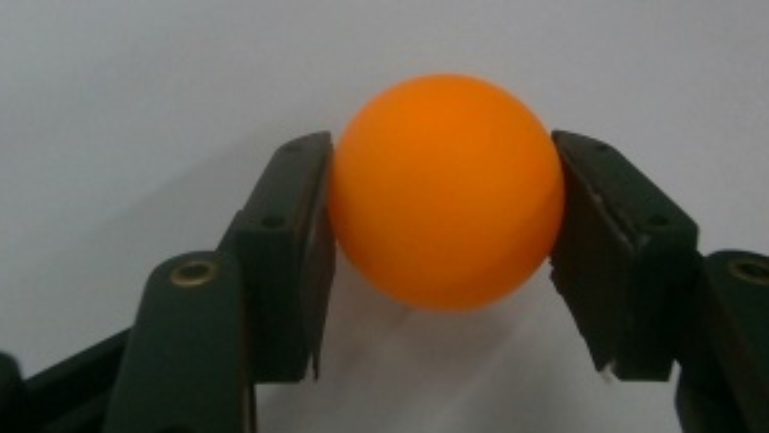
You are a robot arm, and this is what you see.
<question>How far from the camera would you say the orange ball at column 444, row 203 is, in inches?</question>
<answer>2.7 inches</answer>
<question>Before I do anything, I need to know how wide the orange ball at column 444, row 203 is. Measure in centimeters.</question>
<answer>3.2 centimeters</answer>
